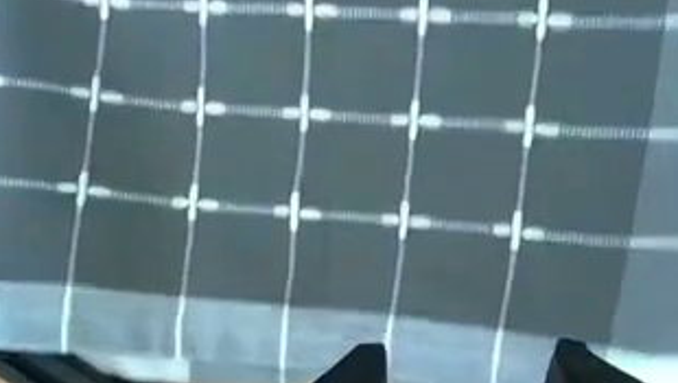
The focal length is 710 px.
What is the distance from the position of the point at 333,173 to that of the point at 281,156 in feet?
0.061

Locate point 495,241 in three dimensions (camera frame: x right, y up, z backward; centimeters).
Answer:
(4.9, -1.6, -22.0)

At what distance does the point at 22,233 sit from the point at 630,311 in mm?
212

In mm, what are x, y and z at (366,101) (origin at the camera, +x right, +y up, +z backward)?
(9, 28, -228)

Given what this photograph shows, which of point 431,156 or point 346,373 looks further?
point 431,156

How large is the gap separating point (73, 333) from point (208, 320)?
51mm

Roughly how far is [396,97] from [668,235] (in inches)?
3.66

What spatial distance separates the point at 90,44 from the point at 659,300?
20.4 cm

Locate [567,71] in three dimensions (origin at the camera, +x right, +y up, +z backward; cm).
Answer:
(6.9, 3.6, -21.2)

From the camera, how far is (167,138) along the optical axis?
24.7 centimetres

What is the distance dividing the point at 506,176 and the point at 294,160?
0.069 m

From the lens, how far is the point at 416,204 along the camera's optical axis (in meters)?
0.226

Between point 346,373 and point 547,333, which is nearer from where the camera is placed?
point 346,373

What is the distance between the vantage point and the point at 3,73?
262mm

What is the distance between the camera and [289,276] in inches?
9.37

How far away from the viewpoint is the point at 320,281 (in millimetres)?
235

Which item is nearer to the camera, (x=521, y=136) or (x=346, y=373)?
(x=346, y=373)

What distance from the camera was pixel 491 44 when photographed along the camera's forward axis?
0.713ft

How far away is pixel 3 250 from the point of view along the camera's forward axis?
265mm

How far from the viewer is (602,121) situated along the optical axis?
210 mm

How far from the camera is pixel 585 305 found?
214 millimetres
